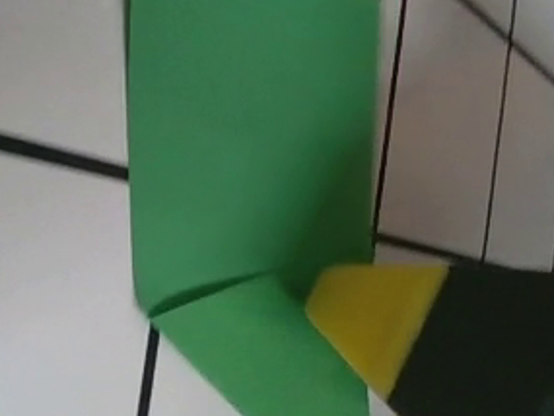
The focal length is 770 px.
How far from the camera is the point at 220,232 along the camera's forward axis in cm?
19.9

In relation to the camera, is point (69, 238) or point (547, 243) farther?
point (547, 243)

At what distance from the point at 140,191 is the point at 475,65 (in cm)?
19.6

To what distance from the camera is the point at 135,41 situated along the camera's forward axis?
0.562 ft

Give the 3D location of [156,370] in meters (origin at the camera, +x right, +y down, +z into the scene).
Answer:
(-0.029, 0.039, 0.184)

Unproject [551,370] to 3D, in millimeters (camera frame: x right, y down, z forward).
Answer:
(59, 35, 173)

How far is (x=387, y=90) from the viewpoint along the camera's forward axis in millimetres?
268

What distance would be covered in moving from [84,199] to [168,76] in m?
0.037

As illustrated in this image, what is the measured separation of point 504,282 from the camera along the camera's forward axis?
0.182 metres

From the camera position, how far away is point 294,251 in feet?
0.727

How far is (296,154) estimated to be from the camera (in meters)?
0.219

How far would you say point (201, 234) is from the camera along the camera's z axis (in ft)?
0.633

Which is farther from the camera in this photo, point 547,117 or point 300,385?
point 547,117

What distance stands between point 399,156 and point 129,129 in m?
0.131

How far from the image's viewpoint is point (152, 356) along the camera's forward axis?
0.599ft

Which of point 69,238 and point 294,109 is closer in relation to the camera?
point 69,238

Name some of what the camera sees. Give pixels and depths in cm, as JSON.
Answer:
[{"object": "paper", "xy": [249, 74], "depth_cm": 20.1}]

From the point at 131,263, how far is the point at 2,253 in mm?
35
